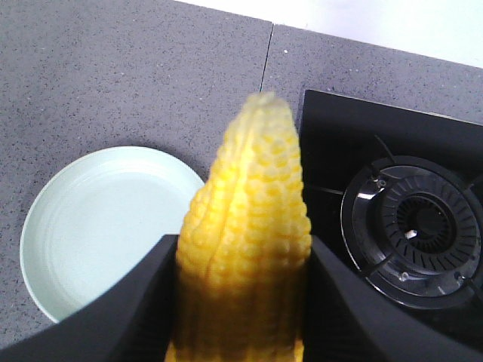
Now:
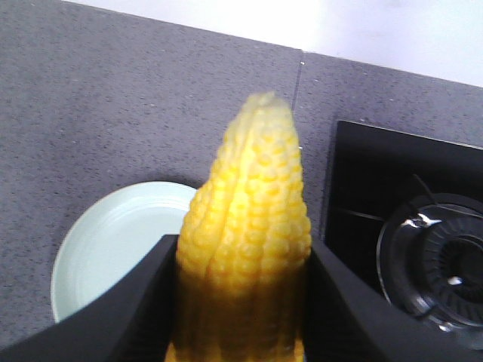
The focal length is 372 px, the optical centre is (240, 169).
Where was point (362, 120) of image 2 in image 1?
[329, 89]
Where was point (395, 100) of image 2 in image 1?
[359, 71]
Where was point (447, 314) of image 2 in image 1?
[403, 265]
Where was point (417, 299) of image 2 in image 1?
[376, 252]
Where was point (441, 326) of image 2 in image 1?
[398, 277]
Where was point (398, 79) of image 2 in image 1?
[363, 51]
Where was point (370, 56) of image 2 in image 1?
[336, 29]
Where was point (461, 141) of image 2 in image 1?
[421, 109]
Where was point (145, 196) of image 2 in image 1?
[115, 161]
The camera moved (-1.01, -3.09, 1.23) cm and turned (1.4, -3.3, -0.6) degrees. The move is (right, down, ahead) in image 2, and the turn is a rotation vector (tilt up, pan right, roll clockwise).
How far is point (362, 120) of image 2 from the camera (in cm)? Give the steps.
Match in image 1: (329, 89)
Lens distortion: small
Corrected for the turn = (329, 89) rotated by (-1.4, 3.3, 0.6) degrees = (352, 98)
Parallax in y = 98 - 120 = -22 px
Pixels from centre = 98 - 169 = -71 px
Depth = (focal length × move down - pixels from centre × move ahead) / parallax = (372 × (-3.09) - (-71) × 1.23) / (-22) = (-1149.48 - (-87.33)) / (-22) = -1062.15 / (-22) = 48.3 cm
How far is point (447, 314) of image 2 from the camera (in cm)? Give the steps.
Match in image 1: (403, 265)
Lens distortion: small
Corrected for the turn = (403, 265) rotated by (-1.4, 3.3, 0.6) degrees = (429, 279)
Parallax in y = 279 - 314 = -35 px
Pixels from centre = 279 - 169 = 110 px
Depth = (focal length × move down - pixels from centre × move ahead) / parallax = (372 × (-3.09) - 110 × 1.23) / (-35) = (-1149.48 - 135.3) / (-35) = -1284.78 / (-35) = 36.7 cm
